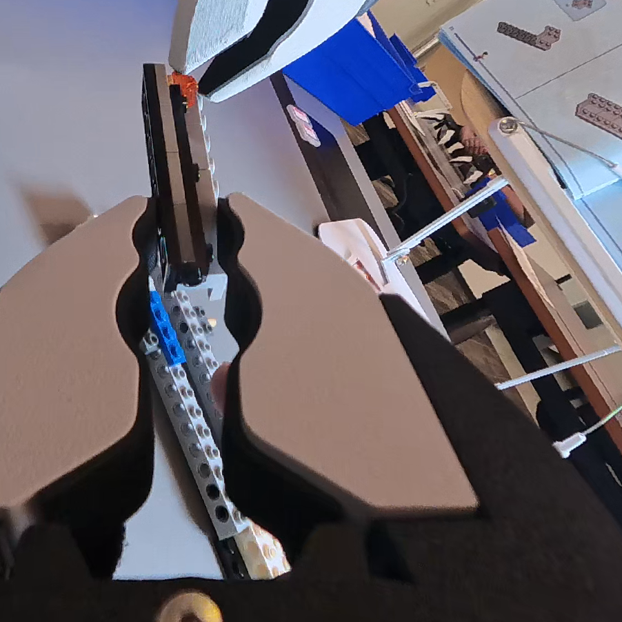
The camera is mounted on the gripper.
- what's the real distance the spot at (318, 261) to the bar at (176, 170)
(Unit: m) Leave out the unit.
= 0.051
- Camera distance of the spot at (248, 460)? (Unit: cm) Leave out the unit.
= 7.4
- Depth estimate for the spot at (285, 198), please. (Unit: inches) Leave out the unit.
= 17.9
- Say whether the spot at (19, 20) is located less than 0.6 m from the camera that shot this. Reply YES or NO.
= YES
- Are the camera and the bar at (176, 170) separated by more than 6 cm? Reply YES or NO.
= YES
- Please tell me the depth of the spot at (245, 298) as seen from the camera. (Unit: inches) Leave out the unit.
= 3.9
